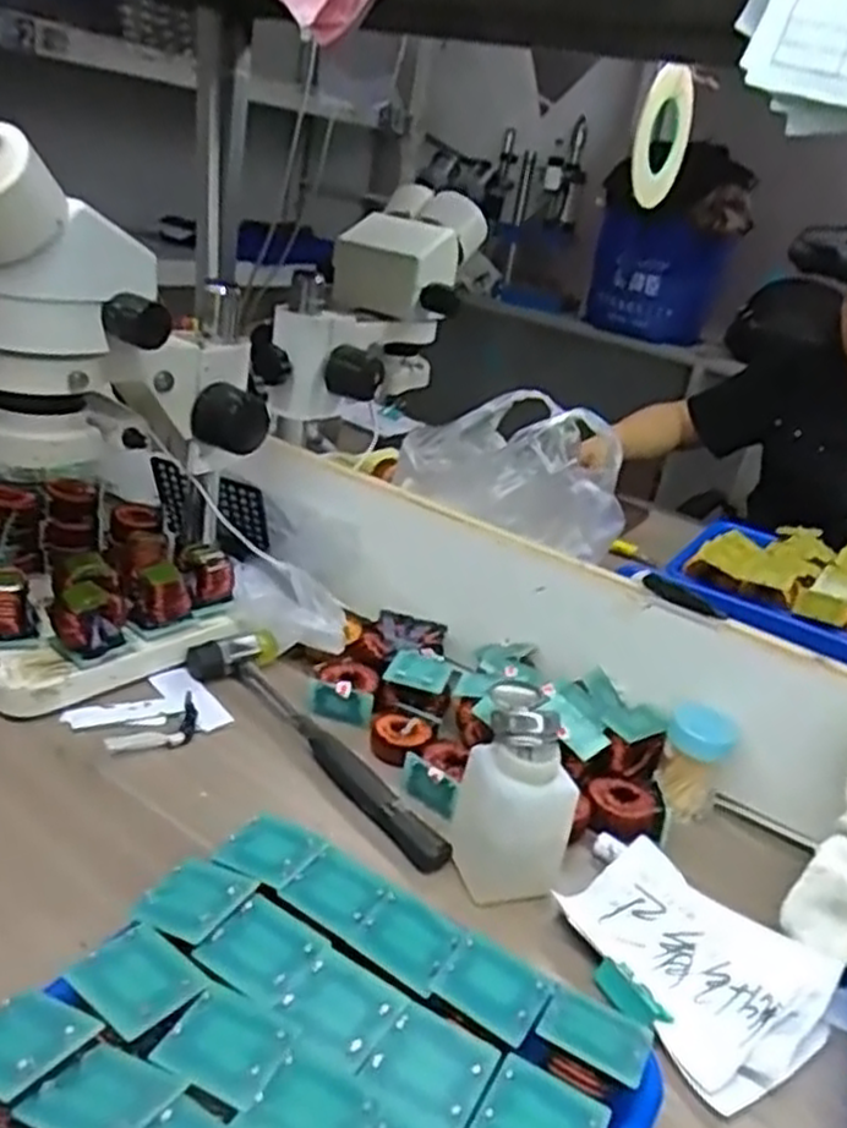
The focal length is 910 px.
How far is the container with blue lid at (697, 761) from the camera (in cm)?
64.2
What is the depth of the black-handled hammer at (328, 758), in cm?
63.9
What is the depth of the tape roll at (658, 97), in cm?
97.4
